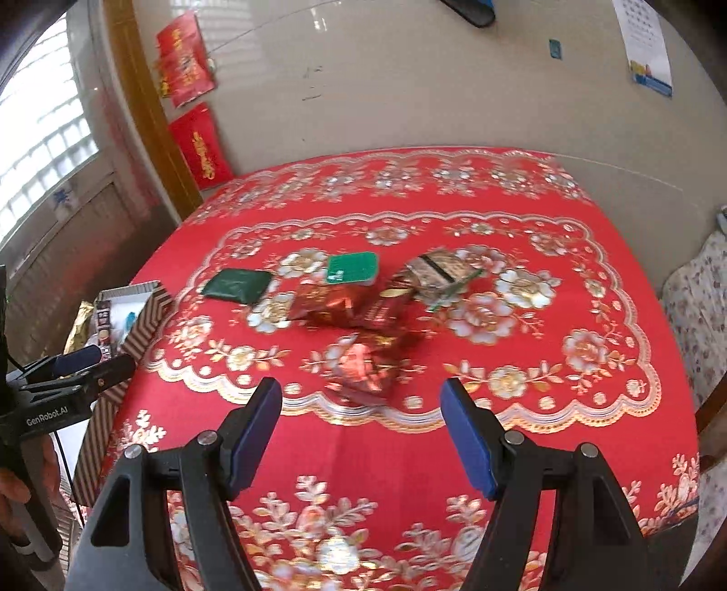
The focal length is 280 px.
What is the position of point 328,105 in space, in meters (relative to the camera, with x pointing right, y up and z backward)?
(-0.072, 0.459, -0.514)

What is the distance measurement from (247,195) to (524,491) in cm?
63.6

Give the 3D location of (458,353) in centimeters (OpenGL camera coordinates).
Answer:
(7.8, -3.7, -21.2)

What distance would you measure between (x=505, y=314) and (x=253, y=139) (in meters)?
0.709

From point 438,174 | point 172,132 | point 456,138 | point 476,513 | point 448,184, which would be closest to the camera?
point 476,513

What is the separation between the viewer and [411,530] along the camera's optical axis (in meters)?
0.133

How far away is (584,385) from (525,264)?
0.475 feet

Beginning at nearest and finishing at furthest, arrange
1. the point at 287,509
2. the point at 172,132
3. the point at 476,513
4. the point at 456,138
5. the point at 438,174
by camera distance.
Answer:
the point at 476,513 → the point at 287,509 → the point at 438,174 → the point at 456,138 → the point at 172,132

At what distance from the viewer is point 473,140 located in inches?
20.09

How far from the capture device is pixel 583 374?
16.9 cm

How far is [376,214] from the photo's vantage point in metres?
0.371

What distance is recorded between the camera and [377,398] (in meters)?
0.187

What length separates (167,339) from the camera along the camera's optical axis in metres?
0.290

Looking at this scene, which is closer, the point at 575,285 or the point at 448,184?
the point at 575,285

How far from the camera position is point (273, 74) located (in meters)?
0.461

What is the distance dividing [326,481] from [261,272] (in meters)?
0.242

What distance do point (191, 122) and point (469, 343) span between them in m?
0.860

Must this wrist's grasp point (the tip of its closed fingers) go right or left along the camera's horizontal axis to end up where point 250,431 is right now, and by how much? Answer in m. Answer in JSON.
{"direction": "left", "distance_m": 0.036}

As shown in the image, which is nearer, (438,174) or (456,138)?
(438,174)

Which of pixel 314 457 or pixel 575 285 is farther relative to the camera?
pixel 575 285

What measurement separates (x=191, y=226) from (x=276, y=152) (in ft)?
0.954

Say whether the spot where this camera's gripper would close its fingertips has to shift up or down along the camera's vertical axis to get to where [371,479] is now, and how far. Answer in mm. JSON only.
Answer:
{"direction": "down", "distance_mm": 79}

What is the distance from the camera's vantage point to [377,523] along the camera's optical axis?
0.140 metres

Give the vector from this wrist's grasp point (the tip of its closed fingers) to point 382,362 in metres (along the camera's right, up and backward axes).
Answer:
(0.015, -0.004, -0.071)

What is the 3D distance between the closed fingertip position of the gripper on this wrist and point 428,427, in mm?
83

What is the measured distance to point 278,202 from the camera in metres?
0.465

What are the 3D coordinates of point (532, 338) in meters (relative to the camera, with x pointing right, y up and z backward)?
(0.145, -0.027, -0.204)
